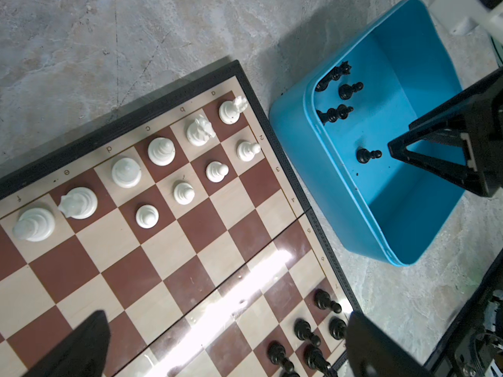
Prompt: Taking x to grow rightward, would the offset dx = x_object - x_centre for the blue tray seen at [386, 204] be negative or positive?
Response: Positive

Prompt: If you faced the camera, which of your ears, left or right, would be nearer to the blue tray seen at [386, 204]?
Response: Left

